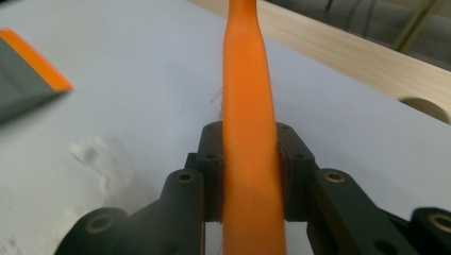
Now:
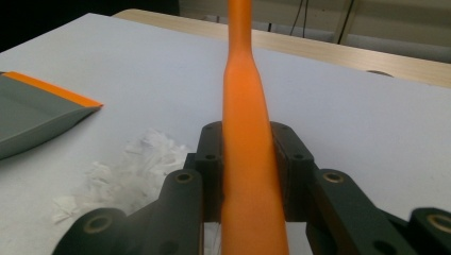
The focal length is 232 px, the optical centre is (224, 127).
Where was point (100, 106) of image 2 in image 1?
[67, 89]
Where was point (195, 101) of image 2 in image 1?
[166, 104]
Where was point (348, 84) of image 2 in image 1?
[368, 120]
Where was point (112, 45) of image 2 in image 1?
[112, 9]
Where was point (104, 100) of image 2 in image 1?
[76, 82]
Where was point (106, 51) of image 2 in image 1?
[103, 17]
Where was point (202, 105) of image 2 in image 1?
[172, 112]
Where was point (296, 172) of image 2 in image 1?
on the gripper
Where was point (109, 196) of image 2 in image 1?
[31, 207]
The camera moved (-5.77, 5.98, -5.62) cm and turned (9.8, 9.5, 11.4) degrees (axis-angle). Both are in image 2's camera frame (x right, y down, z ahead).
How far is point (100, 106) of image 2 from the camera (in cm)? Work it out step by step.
In image 1: (67, 89)
Lens distortion: small
Corrected for the turn = (67, 89) rotated by (-9.8, -9.5, -11.4) degrees = (3, 167)
Disparity in x = 3 − 100 = -97 px
Pixels from centre = 3 − 224 = -221 px
Depth = (focal length × move right − pixels from centre × move ahead) ÷ disparity = (232 × (-5.77) − (-221) × (-5.62)) ÷ (-97) = (-1338.64 − 1242.02) ÷ (-97) = -2580.66 ÷ (-97) = 26.6 cm
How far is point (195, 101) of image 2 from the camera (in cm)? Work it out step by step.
In image 1: (166, 104)
Lens distortion: small
Corrected for the turn = (166, 104) rotated by (-9.8, -9.5, -11.4) degrees = (123, 160)
Disparity in x = 123 − 195 = -72 px
Pixels from centre = 123 − 224 = -101 px
Depth = (focal length × move right − pixels from centre × move ahead) ÷ disparity = (232 × (-5.77) − (-101) × (-5.62)) ÷ (-72) = (-1338.64 − 567.62) ÷ (-72) = -1906.26 ÷ (-72) = 26.5 cm
